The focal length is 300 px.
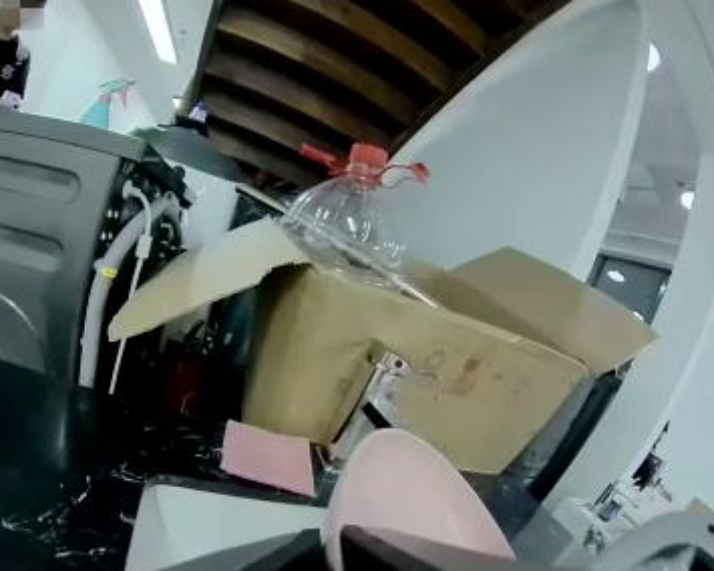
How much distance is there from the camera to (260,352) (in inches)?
16.57

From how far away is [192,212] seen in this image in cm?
105.0

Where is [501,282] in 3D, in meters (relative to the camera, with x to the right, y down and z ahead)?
(0.412, -0.022, 0.858)

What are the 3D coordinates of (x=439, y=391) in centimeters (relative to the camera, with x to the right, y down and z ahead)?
(12.1, 14.5, 41.1)

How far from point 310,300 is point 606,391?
1634mm

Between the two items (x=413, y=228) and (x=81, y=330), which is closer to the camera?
(x=81, y=330)

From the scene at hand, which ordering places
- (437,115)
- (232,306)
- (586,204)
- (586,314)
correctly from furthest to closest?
1. (437,115)
2. (232,306)
3. (586,204)
4. (586,314)

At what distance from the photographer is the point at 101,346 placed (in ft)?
1.215

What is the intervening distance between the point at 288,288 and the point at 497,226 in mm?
1014

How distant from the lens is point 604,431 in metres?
1.124

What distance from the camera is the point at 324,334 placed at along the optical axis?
34.9 cm

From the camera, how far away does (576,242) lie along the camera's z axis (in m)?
0.850

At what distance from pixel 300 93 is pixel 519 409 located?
6.410 ft

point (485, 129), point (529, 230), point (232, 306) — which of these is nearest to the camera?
point (529, 230)

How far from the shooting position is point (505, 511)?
414 mm

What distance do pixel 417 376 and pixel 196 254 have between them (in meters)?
0.442

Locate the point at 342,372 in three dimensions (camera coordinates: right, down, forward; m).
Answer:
(-0.016, 0.108, 0.367)

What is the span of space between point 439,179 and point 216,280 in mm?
1511

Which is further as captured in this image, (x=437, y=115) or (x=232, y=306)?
(x=437, y=115)

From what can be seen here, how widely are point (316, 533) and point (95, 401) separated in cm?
31.4

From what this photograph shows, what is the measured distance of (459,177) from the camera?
58.17 inches

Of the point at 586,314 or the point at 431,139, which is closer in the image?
the point at 586,314

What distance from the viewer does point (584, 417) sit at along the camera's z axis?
1231mm
